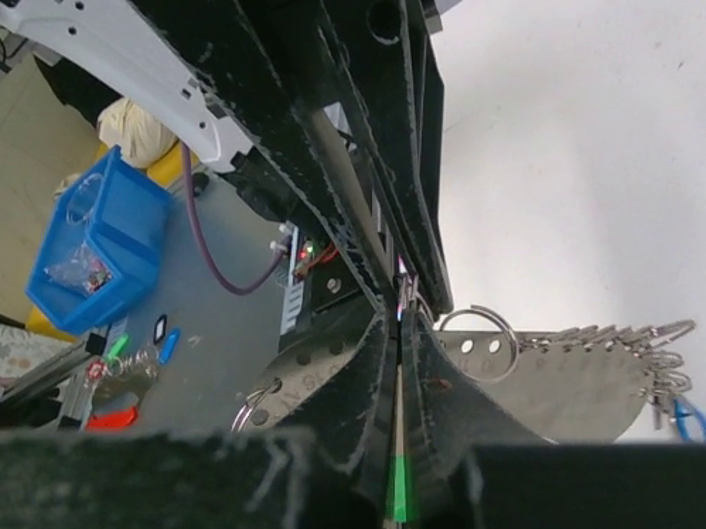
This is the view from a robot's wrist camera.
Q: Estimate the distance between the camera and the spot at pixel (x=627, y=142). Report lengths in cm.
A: 43.5
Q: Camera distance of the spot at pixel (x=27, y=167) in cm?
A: 282.6
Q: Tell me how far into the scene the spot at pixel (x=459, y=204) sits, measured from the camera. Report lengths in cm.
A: 53.1
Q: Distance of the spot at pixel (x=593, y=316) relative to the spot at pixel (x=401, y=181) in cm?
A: 28.1
